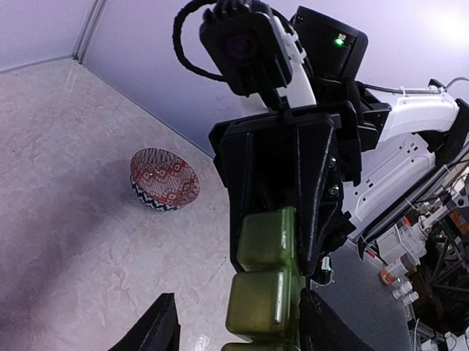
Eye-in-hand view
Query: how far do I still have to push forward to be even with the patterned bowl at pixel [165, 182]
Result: Approximately 32.4 cm.
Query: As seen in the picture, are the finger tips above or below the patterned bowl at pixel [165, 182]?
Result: The finger tips appear below the patterned bowl at pixel [165, 182] in the picture.
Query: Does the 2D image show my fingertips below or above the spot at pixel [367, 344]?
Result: In the 2D image, the fingertips are above the spot at pixel [367, 344].
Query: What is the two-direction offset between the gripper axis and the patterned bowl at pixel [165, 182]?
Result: It's 12.0 cm to the left and 11.4 cm down.
